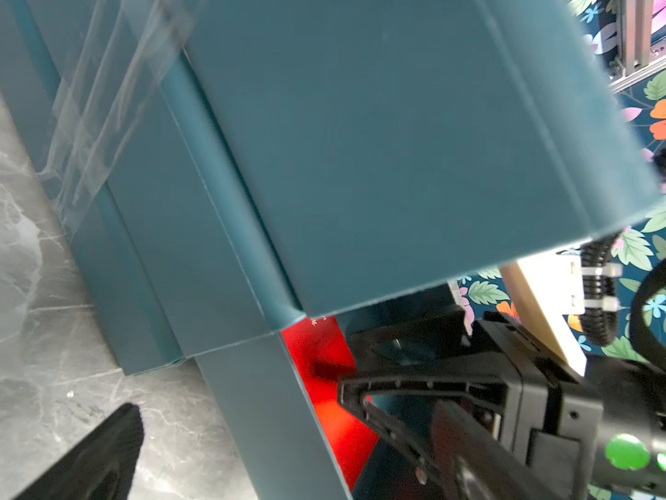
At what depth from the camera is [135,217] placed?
0.116m

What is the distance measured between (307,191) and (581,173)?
0.051m

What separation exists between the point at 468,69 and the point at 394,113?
1.3cm

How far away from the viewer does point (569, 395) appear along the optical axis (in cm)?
13.4

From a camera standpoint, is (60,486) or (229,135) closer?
(60,486)

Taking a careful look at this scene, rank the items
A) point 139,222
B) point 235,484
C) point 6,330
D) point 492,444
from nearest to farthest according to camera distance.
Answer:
point 492,444 < point 139,222 < point 6,330 < point 235,484

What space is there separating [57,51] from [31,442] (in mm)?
171

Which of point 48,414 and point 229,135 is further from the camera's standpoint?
point 48,414

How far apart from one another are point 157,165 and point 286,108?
0.055m

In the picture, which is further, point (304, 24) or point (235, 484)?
point (235, 484)

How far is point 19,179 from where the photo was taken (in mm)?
161

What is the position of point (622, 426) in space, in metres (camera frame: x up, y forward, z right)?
(-0.069, 0.149, 0.121)

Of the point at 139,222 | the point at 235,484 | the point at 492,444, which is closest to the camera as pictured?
the point at 492,444

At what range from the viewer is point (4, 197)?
6.04 inches

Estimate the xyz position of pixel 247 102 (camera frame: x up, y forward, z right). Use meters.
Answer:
(0.036, 0.077, -0.023)

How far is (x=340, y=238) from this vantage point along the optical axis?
0.254ft

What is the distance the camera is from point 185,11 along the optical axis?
0.077m

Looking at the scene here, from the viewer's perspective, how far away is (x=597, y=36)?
1.921 ft

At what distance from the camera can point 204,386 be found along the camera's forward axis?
21.1 cm

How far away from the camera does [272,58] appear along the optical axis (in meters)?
0.070

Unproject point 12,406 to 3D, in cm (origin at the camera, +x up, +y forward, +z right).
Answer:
(-7.2, 13.4, -15.8)

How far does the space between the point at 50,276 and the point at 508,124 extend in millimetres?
222

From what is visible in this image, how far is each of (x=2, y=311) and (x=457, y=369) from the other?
22.5 cm
